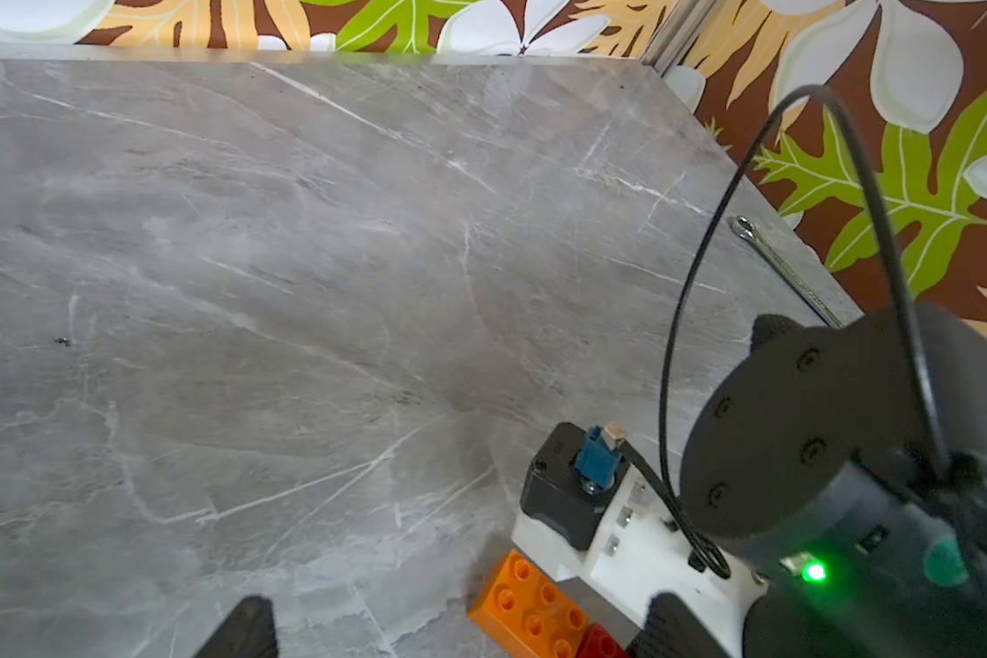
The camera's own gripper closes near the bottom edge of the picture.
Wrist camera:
Lining my fingers up with the small orange block takes a sideways move of 3.1 cm to the right.
Moving straight along its axis, the tool tip reaches the level of the small orange block after 12.2 cm.
